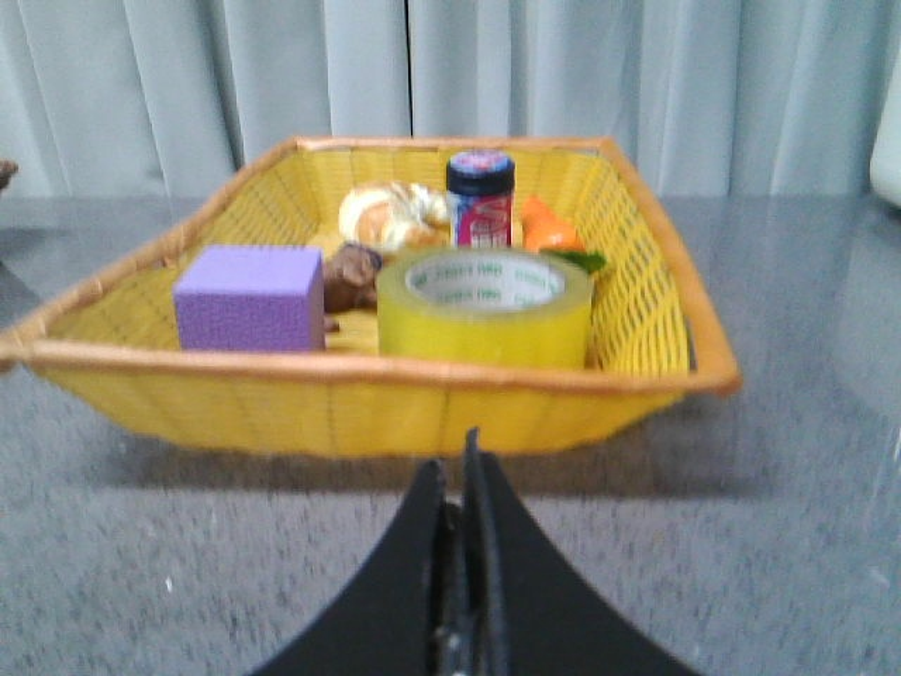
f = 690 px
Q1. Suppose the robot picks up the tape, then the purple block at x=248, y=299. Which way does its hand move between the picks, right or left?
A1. left

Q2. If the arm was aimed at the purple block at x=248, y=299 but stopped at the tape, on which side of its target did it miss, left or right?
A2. right

